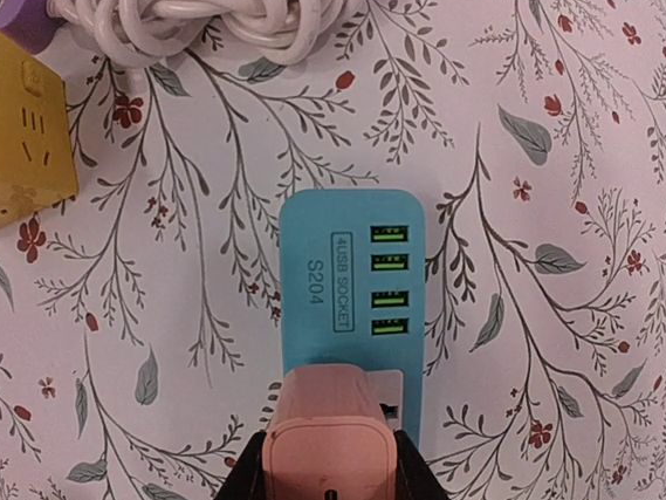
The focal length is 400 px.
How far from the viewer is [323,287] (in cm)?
12.2

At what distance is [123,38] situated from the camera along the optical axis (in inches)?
4.73

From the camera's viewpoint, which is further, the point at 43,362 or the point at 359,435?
the point at 43,362

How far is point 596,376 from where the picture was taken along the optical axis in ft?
0.580

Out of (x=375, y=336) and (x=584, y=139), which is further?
(x=584, y=139)

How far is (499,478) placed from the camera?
172 mm

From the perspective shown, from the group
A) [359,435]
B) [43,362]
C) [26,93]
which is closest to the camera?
[359,435]

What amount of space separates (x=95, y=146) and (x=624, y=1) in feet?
1.040

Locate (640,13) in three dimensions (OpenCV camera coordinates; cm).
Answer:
(20.7, -15.6, 17.8)

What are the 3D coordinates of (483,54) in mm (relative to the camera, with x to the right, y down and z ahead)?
(72, -92, 166)

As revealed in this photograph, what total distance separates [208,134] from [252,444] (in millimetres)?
120

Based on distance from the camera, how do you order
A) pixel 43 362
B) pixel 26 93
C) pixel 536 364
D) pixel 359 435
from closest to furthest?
1. pixel 359 435
2. pixel 26 93
3. pixel 43 362
4. pixel 536 364

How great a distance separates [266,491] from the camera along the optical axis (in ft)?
0.234

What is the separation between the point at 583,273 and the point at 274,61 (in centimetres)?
17.5

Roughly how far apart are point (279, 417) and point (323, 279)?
0.173 ft

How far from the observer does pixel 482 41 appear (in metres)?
0.165

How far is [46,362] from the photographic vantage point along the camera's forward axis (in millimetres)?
147

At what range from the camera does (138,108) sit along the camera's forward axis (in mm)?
150

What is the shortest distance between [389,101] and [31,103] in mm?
146

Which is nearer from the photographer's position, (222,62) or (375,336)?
(375,336)

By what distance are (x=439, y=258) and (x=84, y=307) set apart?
15.4 cm

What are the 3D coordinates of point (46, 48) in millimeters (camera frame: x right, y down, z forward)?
(-139, -98, 142)

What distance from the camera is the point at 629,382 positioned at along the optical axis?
180 mm
